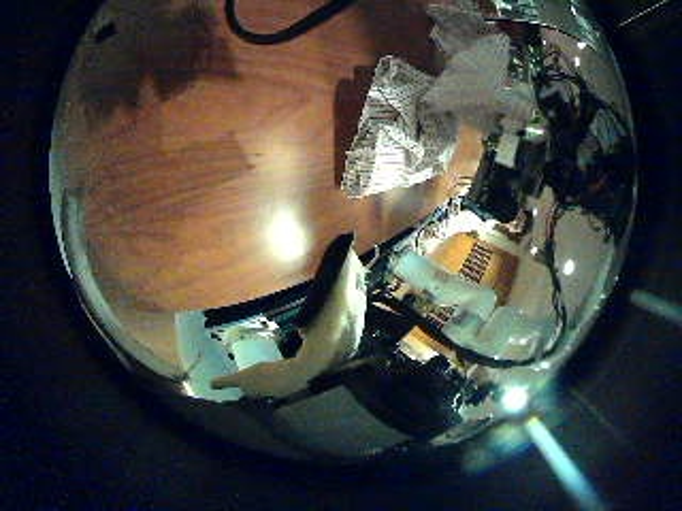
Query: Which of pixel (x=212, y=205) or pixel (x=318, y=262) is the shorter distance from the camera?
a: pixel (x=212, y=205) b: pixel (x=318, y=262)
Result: a
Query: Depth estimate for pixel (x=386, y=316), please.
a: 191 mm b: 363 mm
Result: b
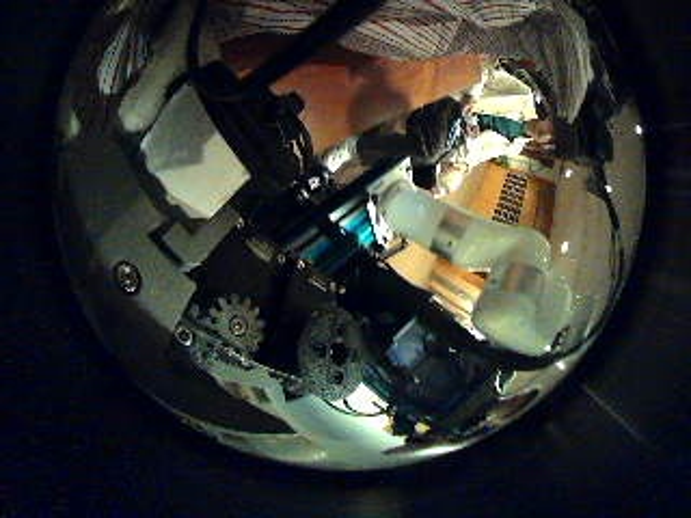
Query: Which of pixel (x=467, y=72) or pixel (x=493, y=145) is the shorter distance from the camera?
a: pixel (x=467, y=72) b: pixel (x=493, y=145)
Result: a
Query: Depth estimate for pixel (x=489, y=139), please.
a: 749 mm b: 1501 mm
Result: a
